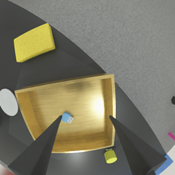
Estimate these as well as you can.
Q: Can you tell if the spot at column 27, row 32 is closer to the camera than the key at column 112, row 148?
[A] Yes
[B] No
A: A
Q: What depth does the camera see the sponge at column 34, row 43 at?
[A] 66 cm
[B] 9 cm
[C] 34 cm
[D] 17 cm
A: D
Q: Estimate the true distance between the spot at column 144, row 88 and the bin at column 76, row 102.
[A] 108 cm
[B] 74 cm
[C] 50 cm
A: A
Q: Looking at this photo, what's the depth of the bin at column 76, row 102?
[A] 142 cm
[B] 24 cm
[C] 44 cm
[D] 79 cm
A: B
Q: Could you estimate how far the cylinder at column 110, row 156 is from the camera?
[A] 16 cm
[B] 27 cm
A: B
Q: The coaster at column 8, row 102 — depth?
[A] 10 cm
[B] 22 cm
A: B
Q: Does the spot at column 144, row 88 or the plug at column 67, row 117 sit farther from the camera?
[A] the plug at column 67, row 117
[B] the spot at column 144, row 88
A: B
